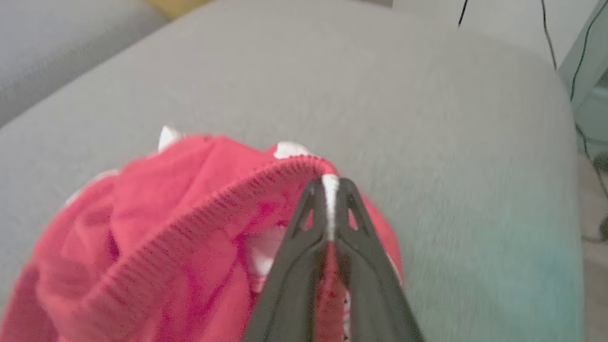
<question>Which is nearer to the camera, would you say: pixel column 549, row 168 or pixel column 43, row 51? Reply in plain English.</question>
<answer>Of pixel column 549, row 168 and pixel column 43, row 51, the one in front from the camera's view is pixel column 549, row 168.</answer>
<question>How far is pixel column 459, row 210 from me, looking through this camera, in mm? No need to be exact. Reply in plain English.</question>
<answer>The depth of pixel column 459, row 210 is 222 mm.</answer>
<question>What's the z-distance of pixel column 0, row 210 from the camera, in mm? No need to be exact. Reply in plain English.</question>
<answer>The camera is separated from pixel column 0, row 210 by 232 mm.</answer>
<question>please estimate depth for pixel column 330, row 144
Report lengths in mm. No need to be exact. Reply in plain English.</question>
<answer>Looking through the camera, pixel column 330, row 144 is about 253 mm away.</answer>
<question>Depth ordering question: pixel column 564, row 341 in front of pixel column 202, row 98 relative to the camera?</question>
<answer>yes</answer>
